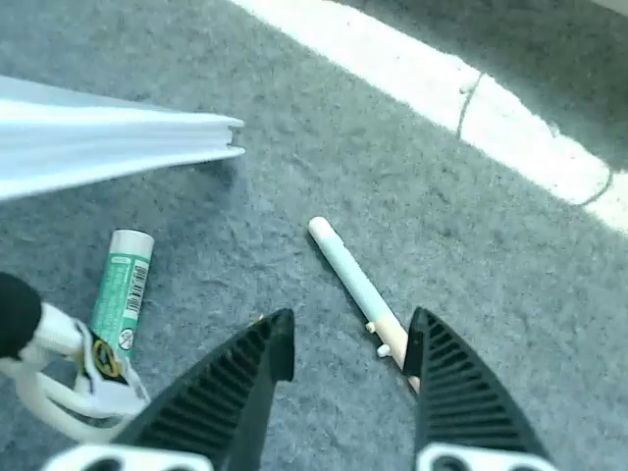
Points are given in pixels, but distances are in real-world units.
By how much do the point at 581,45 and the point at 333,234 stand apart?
8.90 inches

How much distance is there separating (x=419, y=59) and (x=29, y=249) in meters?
0.256

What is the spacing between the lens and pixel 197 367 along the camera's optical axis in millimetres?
99

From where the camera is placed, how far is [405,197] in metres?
0.252

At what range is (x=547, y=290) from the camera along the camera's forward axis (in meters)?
0.234

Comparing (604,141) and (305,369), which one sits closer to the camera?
(305,369)

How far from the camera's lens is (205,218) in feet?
0.791

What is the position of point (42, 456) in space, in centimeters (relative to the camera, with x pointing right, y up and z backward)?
(-12.4, -9.7, -19.3)

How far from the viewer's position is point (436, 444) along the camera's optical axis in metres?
0.079

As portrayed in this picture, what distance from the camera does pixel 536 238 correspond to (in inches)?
9.67

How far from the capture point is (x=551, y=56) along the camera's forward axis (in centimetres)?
29.8

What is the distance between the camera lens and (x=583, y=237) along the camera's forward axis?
9.74 inches

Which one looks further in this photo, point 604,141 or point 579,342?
point 604,141

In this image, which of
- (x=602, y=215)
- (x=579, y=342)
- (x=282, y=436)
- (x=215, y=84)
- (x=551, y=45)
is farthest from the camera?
(x=551, y=45)

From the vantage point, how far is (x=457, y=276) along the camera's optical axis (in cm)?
23.5

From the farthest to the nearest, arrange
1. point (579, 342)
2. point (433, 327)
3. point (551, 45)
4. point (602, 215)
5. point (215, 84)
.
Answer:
1. point (551, 45)
2. point (215, 84)
3. point (602, 215)
4. point (579, 342)
5. point (433, 327)

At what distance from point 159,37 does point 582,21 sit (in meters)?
0.292

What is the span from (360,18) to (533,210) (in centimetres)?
17.2

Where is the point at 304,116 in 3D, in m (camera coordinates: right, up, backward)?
(-0.013, 0.073, -0.270)

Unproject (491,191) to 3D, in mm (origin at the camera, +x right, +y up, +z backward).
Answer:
(96, 26, -256)

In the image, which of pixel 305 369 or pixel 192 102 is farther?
pixel 192 102

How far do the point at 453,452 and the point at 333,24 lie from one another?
0.291 metres

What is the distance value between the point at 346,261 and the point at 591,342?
5.13 inches
